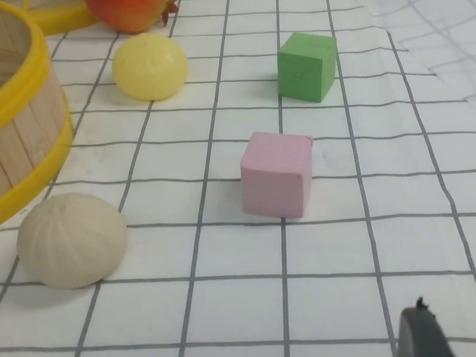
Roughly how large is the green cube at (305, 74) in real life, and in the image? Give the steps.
Actual size ≈ 4.7 cm
Edge pixels: (302, 100), (310, 34)
Size in pixels = √((310 - 302)² + (100 - 34)²) = 66 px
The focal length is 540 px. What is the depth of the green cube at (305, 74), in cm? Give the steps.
Depth = focal length × actual size / size in pixels = 540 × 4.7 / 66 = 38.5 cm
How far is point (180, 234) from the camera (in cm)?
30.0
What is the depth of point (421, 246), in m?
0.284
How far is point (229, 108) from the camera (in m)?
0.391
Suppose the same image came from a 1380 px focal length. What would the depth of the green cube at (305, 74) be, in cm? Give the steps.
Depth = focal length × actual size / size in pixels = 1380 × 4.7 / 66 = 98.3 cm
